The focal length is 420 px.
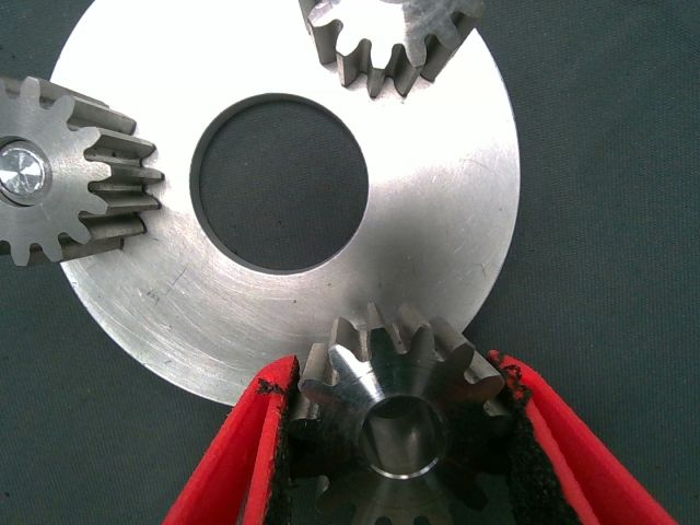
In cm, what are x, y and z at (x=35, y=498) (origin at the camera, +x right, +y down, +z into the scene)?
(-10.9, 8.2, 14.1)

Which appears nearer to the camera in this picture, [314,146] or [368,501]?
[368,501]

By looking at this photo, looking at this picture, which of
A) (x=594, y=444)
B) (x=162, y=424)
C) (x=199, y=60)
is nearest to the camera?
(x=594, y=444)

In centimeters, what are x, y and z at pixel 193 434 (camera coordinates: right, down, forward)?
(-5.4, 5.8, 13.7)

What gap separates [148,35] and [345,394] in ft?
0.349

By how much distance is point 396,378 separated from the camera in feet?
0.246

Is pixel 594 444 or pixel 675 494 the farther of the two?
pixel 675 494

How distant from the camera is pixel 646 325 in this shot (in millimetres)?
134

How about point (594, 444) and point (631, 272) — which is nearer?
point (594, 444)

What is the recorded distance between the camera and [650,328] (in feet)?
0.440

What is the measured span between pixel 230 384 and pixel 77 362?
52 mm

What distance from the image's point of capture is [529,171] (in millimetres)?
125

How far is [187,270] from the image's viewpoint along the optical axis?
0.122 meters

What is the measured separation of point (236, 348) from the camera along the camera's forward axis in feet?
0.411

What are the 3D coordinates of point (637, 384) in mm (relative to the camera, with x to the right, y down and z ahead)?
(92, 42, 137)

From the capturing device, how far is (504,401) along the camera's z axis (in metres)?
0.079

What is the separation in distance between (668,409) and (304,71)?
15.8 centimetres

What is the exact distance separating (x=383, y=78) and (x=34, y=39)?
4.04 inches

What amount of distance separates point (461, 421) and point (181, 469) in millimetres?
108

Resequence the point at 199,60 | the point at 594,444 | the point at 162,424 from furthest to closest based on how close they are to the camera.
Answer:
the point at 162,424 > the point at 199,60 > the point at 594,444

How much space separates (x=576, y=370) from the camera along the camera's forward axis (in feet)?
0.446

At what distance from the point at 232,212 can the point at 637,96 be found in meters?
0.125

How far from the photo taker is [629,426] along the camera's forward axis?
139mm
